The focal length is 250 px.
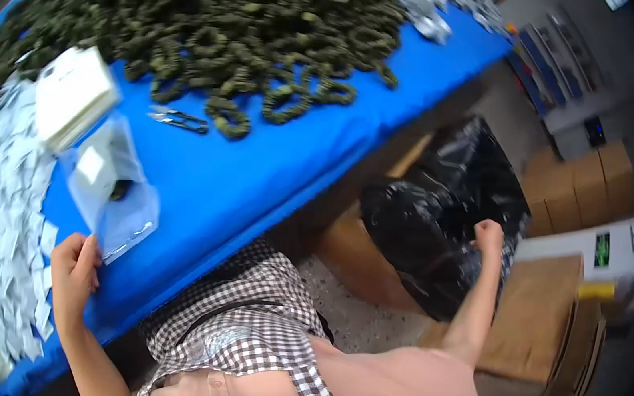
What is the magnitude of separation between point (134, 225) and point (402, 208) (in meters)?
0.443

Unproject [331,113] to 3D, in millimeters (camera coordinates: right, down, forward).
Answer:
(24, -134, 377)

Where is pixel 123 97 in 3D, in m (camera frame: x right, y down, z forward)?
(-0.293, -0.155, 0.268)

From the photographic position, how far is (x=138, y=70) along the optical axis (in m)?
0.254

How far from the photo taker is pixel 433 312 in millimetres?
583

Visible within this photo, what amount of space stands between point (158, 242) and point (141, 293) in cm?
8.1

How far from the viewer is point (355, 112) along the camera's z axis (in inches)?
15.42

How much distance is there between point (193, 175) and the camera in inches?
11.14

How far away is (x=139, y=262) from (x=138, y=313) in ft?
0.286

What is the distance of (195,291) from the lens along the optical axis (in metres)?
0.417

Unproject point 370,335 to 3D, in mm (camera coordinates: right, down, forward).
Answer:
(300, 745, 1167)

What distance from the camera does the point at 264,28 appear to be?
31.6cm

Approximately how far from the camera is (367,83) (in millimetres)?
410

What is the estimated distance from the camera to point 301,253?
1.182 metres

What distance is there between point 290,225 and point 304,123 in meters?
0.858

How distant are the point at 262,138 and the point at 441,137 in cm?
55.5

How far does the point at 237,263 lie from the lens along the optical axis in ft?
1.590

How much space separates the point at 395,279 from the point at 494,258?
304mm
